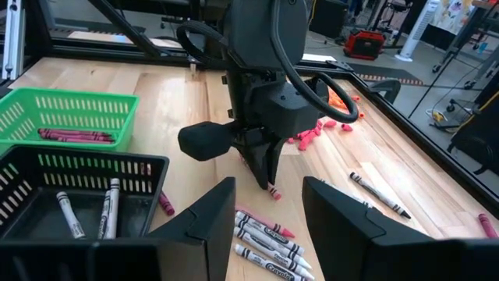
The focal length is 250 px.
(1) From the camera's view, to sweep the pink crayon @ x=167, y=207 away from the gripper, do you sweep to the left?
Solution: yes
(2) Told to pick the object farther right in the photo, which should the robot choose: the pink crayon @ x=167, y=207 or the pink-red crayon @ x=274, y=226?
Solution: the pink-red crayon
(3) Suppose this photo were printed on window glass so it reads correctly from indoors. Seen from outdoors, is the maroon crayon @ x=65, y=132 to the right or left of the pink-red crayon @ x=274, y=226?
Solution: right
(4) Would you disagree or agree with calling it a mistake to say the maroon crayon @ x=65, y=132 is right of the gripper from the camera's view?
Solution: agree
